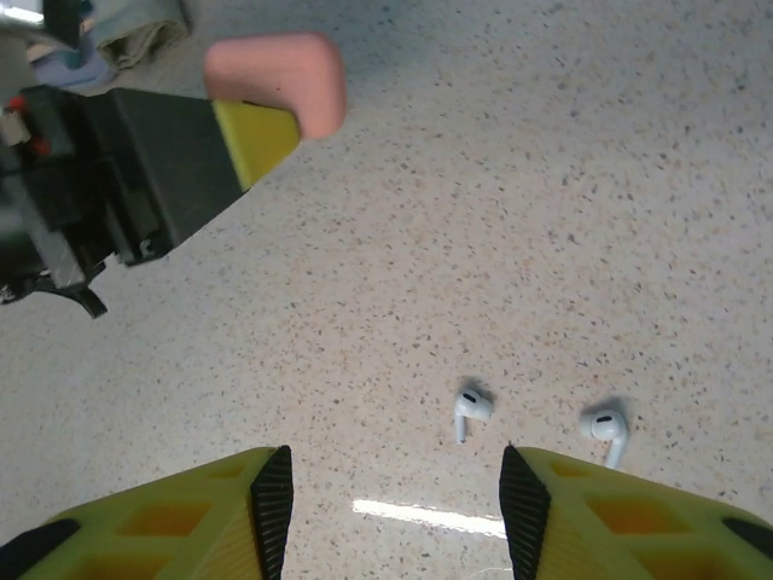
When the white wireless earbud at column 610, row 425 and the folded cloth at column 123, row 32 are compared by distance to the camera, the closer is the white wireless earbud.
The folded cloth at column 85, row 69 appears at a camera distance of 43.8 cm.
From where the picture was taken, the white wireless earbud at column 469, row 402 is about 26.8 cm away.
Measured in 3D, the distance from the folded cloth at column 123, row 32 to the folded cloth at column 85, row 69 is 11.3 cm.
